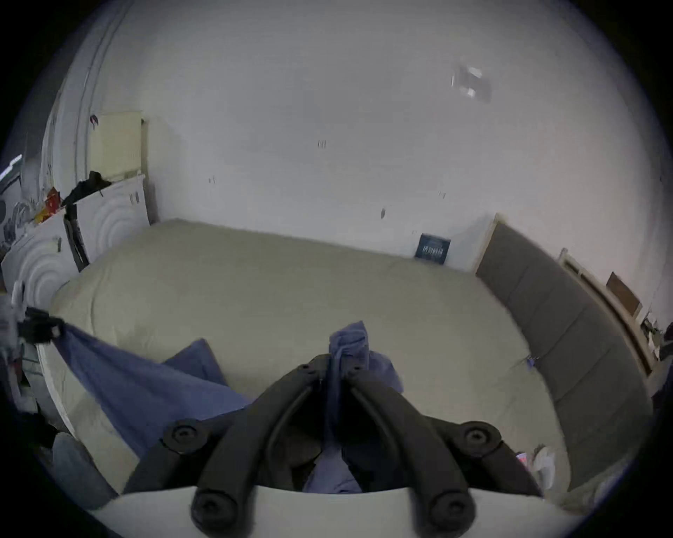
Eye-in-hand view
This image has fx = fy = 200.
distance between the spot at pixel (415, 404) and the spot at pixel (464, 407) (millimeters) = 127
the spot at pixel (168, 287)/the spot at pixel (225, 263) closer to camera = spot at pixel (168, 287)
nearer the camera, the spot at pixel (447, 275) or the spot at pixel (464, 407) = spot at pixel (464, 407)
